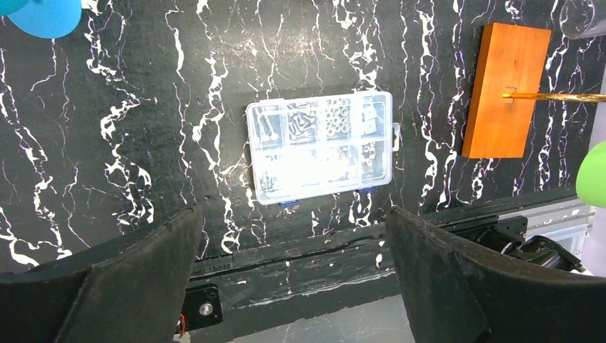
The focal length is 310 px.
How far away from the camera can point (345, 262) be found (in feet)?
1.75

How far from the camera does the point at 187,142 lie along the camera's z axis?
410 mm

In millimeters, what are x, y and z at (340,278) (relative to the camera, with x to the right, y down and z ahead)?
(75, 180, 537)

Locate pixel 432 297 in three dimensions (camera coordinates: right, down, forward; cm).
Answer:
(4.4, 4.0, 9.9)

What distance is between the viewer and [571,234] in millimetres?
674

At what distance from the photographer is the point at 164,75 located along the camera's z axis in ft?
1.25

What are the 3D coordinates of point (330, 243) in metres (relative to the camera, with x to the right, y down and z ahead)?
(0.055, 0.115, 0.516)

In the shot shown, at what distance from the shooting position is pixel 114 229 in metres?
0.41

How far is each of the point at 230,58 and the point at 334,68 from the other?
0.14 meters

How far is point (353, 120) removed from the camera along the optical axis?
0.43 meters

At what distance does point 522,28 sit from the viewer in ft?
1.58

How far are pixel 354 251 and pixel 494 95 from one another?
346mm

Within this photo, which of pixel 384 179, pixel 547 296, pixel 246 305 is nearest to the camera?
pixel 547 296

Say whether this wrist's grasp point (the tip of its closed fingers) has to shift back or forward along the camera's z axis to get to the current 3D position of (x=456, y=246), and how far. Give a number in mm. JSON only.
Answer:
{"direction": "back", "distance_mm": 58}

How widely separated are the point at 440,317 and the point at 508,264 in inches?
1.10

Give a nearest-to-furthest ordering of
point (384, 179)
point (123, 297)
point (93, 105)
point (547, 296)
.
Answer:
point (547, 296)
point (123, 297)
point (93, 105)
point (384, 179)

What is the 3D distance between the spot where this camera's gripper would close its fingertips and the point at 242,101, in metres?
0.30

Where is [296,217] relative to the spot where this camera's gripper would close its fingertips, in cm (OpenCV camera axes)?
(0.2, 4.9, 33.3)

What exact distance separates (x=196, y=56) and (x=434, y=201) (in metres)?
0.45

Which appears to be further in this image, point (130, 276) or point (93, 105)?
point (93, 105)

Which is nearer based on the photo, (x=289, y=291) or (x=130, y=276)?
(x=130, y=276)

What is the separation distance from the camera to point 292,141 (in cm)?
41.3

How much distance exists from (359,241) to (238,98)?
30.8 cm

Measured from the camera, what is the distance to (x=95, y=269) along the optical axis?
0.07 metres

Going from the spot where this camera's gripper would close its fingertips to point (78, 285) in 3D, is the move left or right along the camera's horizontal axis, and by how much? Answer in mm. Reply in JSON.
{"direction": "left", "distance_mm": 45}

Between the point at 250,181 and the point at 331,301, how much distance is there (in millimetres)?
266

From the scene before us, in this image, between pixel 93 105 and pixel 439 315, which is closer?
pixel 439 315
